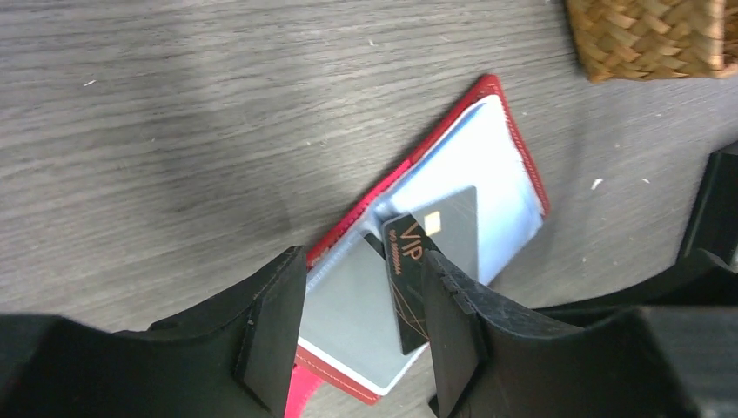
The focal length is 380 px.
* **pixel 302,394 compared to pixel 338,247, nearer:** pixel 338,247
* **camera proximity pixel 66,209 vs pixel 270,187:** pixel 66,209
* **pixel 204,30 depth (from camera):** 11.6 centimeters
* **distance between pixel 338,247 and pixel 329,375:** 6.8 centimeters
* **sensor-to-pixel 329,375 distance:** 18.3 centimeters
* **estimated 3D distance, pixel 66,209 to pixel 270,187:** 6.4 centimeters
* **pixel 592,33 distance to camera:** 17.4 centimeters
